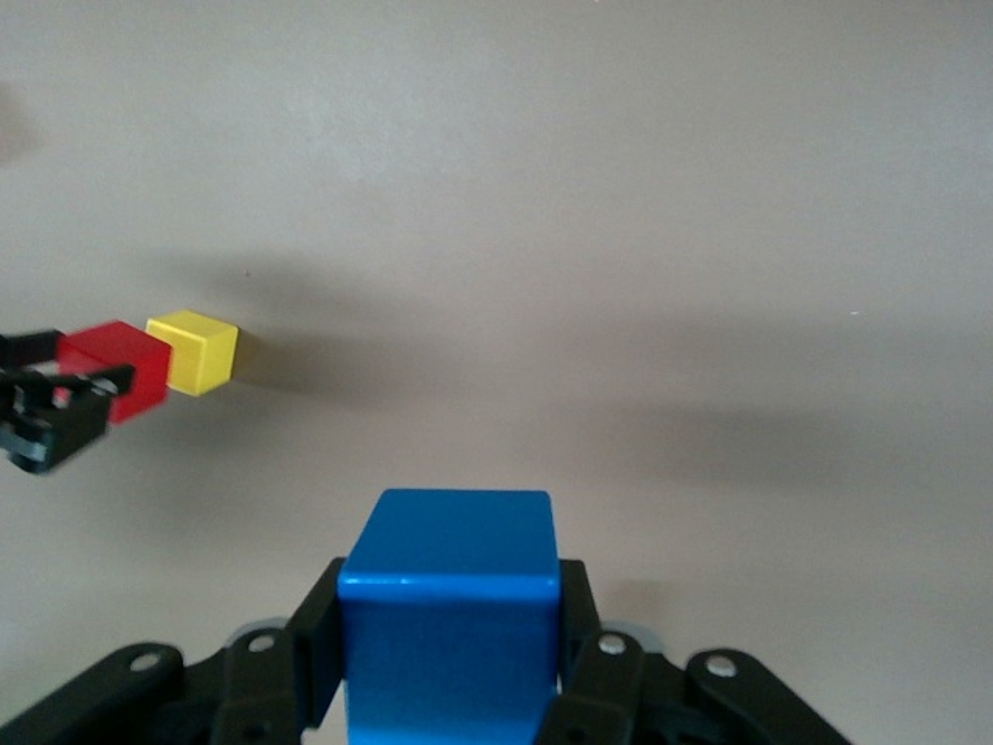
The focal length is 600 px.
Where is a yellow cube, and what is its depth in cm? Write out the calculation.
Position in the image: (193, 349)
Endpoints: (184, 310), (216, 386)
Apparent span = √((216 − 184)² + (386 − 310)²) = 82 px
Physical span ≈ 6.7 cm
Distance from the camera = focal length × physical span ÷ apparent span = 600 × 6.7 ÷ 82 = 49.0 cm
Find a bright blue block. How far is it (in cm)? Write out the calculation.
Position in the image: (450, 613)
Endpoints: (342, 616), (559, 616)
Apparent span = 559 − 342 = 217 px
Physical span ≈ 4.7 cm
Distance from the camera = focal length × physical span ÷ apparent span = 600 × 4.7 ÷ 217 = 13.0 cm
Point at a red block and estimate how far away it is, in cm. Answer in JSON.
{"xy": [148, 367], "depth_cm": 40.2}
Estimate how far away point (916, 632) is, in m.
0.51
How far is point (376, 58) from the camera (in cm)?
43.4
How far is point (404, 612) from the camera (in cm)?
12.9
